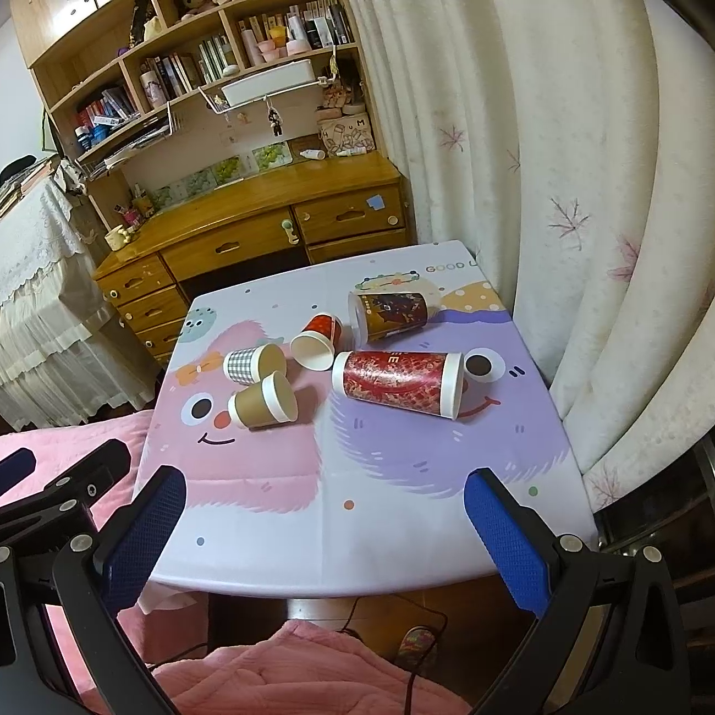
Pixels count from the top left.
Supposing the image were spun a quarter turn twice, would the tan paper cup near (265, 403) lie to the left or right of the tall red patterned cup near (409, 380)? right
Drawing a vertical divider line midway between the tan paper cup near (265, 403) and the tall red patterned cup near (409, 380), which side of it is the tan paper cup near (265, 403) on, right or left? left
